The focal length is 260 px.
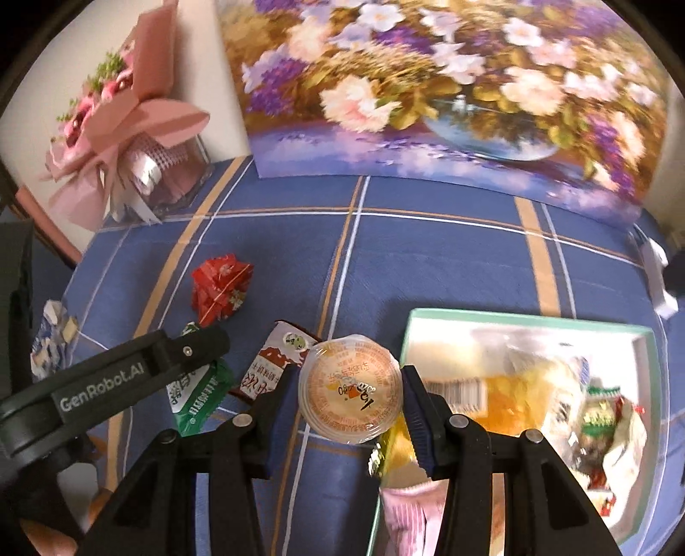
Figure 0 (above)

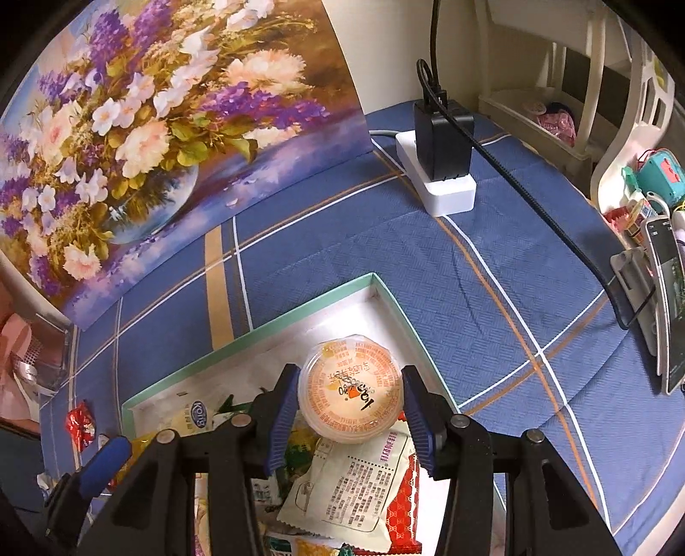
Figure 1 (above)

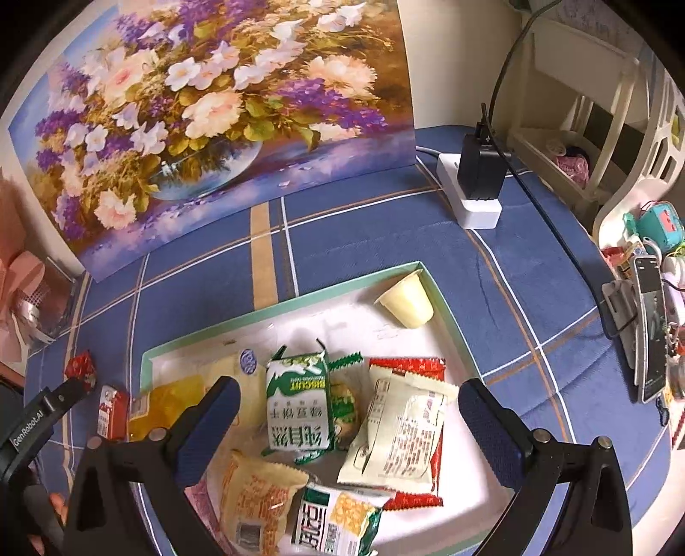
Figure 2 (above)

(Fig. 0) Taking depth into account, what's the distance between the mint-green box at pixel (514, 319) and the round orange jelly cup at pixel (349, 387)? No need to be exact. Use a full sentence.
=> The real-world distance between the mint-green box at pixel (514, 319) and the round orange jelly cup at pixel (349, 387) is approximately 14 centimeters.
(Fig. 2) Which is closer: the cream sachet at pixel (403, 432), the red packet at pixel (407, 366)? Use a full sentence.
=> In the comparison between the cream sachet at pixel (403, 432) and the red packet at pixel (407, 366), the closer to the camera is the cream sachet.
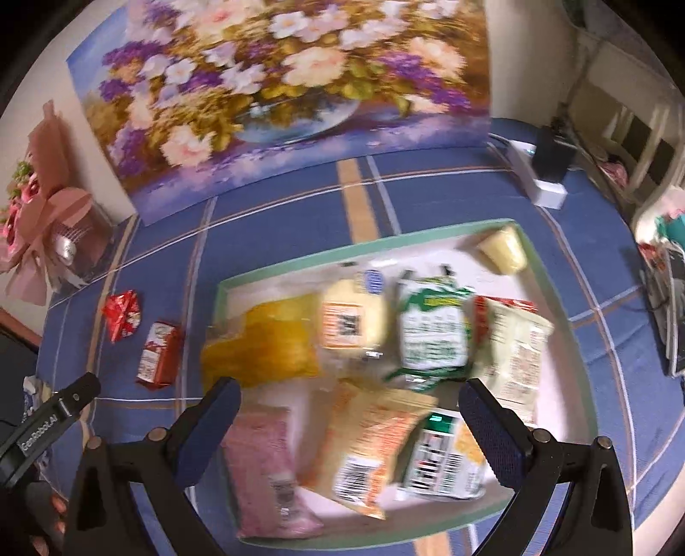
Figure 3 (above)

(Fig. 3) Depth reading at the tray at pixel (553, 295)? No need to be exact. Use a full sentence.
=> The distance between the camera and the tray at pixel (553, 295) comes out to 18 centimeters.
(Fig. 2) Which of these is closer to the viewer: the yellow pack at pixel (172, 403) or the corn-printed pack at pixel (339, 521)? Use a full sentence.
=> Between the yellow pack at pixel (172, 403) and the corn-printed pack at pixel (339, 521), the one more in the foreground is the corn-printed pack.
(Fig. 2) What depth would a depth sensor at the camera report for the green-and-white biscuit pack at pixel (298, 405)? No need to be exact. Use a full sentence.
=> Relative to the camera, the green-and-white biscuit pack at pixel (298, 405) sits at a depth of 15 centimeters.
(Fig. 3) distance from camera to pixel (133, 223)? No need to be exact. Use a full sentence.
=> Looking through the camera, pixel (133, 223) is about 38 centimeters away.
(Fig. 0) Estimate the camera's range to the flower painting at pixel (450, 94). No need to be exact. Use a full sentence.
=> The flower painting at pixel (450, 94) lies at roughly 20 centimeters from the camera.
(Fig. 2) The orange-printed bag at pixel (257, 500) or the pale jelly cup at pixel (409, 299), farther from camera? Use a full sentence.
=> As for the orange-printed bag at pixel (257, 500) and the pale jelly cup at pixel (409, 299), the farther away is the pale jelly cup.
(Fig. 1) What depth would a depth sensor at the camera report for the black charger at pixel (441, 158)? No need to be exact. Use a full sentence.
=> The camera sees the black charger at pixel (441, 158) at a depth of 18 centimeters.
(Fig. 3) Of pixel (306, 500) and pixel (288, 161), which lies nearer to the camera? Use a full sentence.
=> For pixel (306, 500) versus pixel (288, 161), closer to the camera is pixel (306, 500).
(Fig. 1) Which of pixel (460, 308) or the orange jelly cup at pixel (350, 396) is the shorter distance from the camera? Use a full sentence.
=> Out of pixel (460, 308) and the orange jelly cup at pixel (350, 396), closest to the camera is the orange jelly cup at pixel (350, 396).
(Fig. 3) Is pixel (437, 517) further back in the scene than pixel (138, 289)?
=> No
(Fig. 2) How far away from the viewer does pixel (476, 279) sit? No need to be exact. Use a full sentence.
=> The distance between the camera and pixel (476, 279) comes out to 23 centimeters.
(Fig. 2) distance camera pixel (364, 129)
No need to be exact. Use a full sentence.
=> Pixel (364, 129) has a depth from the camera of 28 centimeters.
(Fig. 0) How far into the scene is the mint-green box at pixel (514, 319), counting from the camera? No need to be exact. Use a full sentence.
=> Measured from the camera, the mint-green box at pixel (514, 319) is 17 centimeters away.
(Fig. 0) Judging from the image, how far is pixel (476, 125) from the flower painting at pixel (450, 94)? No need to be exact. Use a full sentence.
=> As the crow flies, pixel (476, 125) to the flower painting at pixel (450, 94) is 5 centimeters.
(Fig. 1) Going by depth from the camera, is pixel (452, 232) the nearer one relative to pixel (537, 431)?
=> No
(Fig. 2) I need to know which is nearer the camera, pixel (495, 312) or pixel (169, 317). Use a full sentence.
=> Of pixel (495, 312) and pixel (169, 317), the one in front from the camera's view is pixel (495, 312).
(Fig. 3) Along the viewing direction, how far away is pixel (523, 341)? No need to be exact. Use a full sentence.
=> The distance from the camera to pixel (523, 341) is 16 centimeters.
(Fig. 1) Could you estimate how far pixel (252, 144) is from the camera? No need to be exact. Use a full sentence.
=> The camera sees pixel (252, 144) at a depth of 24 centimeters.
